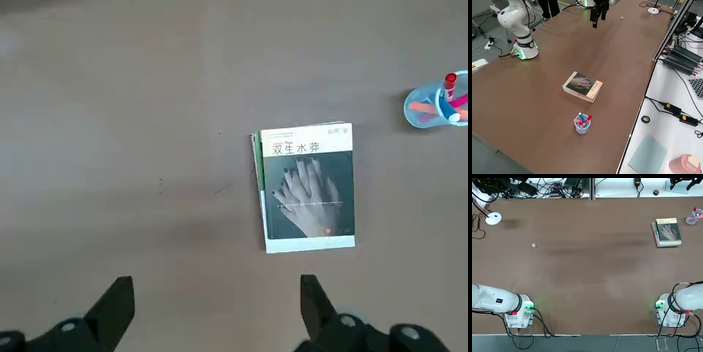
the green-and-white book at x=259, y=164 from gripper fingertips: 40 cm
